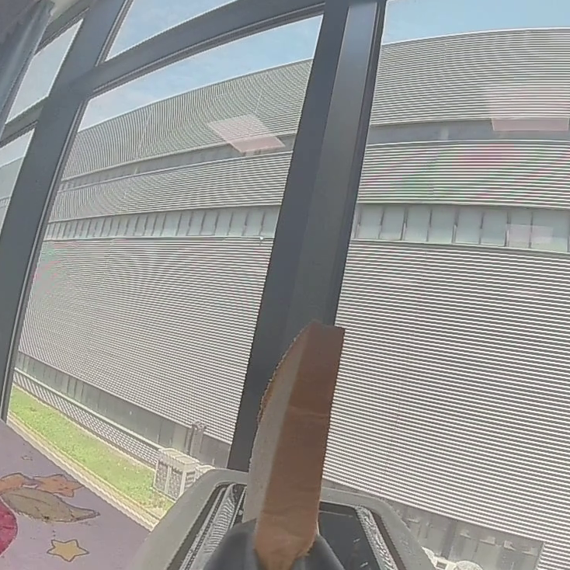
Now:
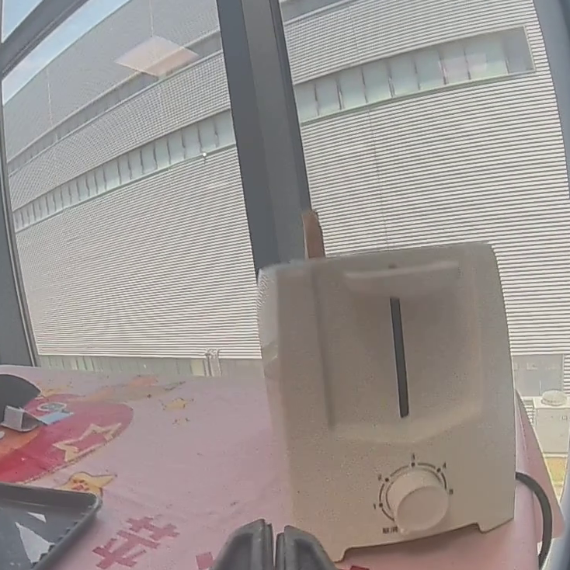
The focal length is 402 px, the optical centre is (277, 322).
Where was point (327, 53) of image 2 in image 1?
[402, 184]
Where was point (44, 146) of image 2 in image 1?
[108, 177]
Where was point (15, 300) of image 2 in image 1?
[14, 312]
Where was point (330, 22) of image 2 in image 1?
[415, 156]
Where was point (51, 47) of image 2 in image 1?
[141, 86]
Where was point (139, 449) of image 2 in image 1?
out of view
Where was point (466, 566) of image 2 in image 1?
out of view
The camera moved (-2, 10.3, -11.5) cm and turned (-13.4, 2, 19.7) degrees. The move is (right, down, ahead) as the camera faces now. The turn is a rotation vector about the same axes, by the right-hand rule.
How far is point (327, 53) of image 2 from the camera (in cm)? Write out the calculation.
Match in image 1: (402, 184)
Lens distortion: too large to triangulate
Estimated depth: about 72.8 cm
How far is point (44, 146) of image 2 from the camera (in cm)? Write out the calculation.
Match in image 1: (108, 177)
Lens distortion: too large to triangulate
Estimated depth: about 130.5 cm
